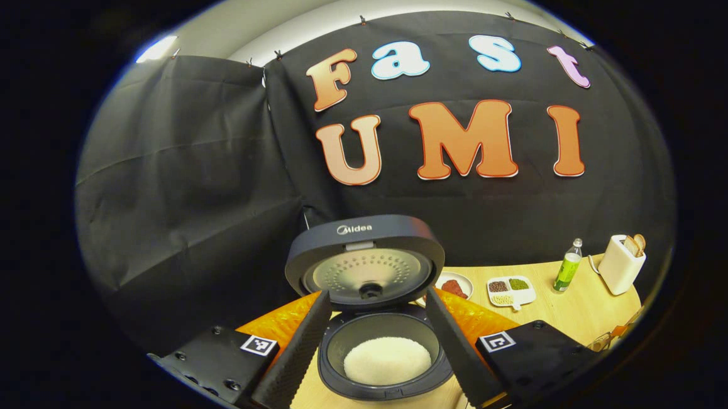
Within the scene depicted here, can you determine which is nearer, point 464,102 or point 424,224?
point 424,224

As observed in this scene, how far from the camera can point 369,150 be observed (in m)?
0.763

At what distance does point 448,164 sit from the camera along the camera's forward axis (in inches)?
24.17

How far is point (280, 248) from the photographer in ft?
2.928

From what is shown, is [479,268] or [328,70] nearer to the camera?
[479,268]

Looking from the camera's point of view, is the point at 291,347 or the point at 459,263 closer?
the point at 291,347

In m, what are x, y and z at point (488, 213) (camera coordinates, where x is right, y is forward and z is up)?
(0.427, 0.593, -0.036)

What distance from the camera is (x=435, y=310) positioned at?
0.111 m

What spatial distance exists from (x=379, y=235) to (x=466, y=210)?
21.61 inches

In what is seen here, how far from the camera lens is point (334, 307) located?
34.3cm

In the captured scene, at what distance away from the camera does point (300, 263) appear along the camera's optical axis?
229mm

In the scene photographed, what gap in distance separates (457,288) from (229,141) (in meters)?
1.093

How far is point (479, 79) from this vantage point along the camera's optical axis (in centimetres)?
46.9

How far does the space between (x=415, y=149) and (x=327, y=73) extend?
1.983ft

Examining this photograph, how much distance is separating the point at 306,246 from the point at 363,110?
696 mm

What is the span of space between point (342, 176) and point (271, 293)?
723mm

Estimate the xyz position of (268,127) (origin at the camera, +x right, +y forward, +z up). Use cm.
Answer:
(-51.7, 92.6, 46.9)

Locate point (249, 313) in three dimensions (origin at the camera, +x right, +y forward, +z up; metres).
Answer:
(-0.504, 0.648, -0.535)

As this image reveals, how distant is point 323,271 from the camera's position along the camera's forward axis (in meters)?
0.278

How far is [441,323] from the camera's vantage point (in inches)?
3.79

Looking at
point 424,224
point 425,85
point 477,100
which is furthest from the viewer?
point 425,85

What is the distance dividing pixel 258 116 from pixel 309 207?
0.640 meters

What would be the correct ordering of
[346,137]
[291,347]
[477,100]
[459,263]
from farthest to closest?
[346,137] > [459,263] > [477,100] > [291,347]
